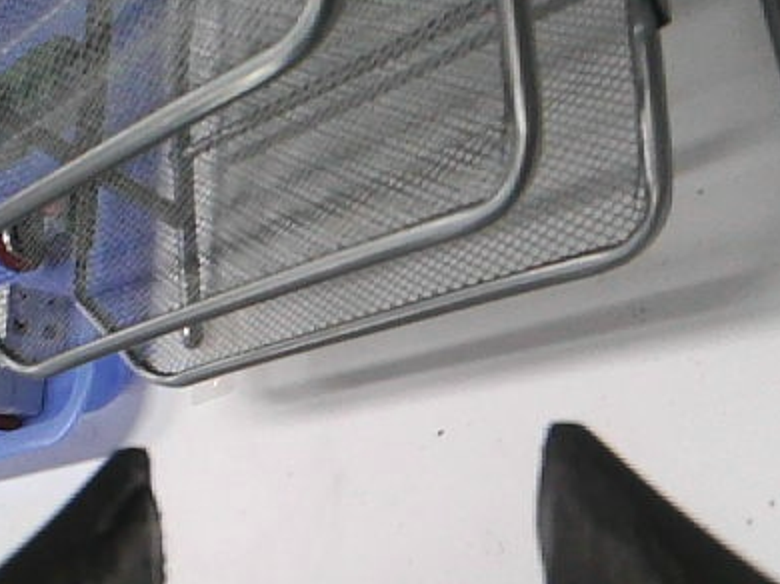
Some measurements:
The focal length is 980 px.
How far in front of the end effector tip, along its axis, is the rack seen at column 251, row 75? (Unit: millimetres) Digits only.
97
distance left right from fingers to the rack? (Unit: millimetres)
left by 21
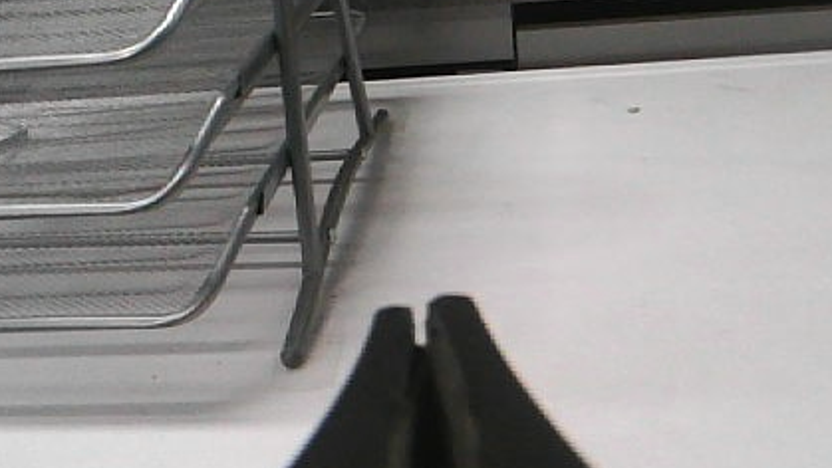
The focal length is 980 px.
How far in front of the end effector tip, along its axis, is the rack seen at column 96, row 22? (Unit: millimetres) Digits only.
324
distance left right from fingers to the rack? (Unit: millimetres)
left by 148
